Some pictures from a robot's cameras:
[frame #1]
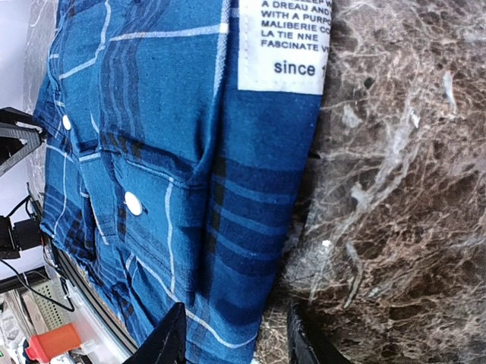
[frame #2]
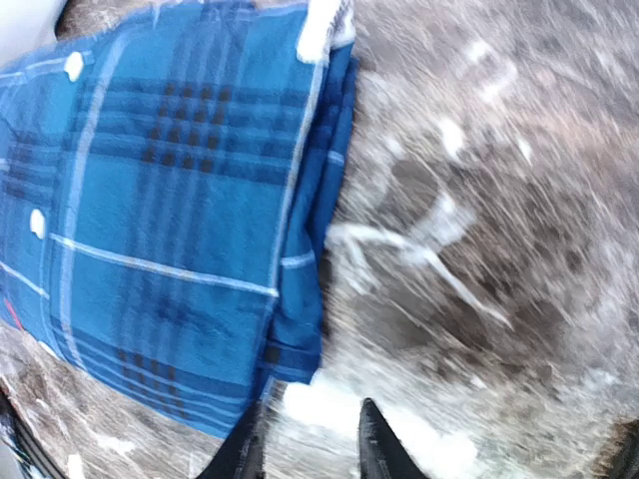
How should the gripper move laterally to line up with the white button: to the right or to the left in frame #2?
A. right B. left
B

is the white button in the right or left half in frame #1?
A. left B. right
A

